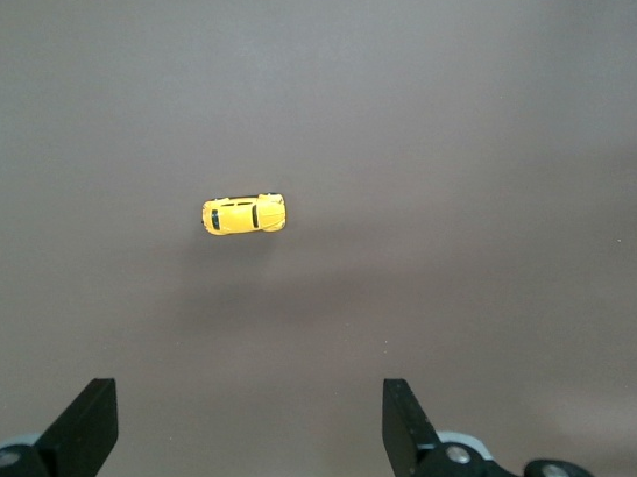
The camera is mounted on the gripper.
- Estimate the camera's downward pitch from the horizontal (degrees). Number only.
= 75
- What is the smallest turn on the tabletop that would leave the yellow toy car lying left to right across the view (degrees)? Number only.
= 3
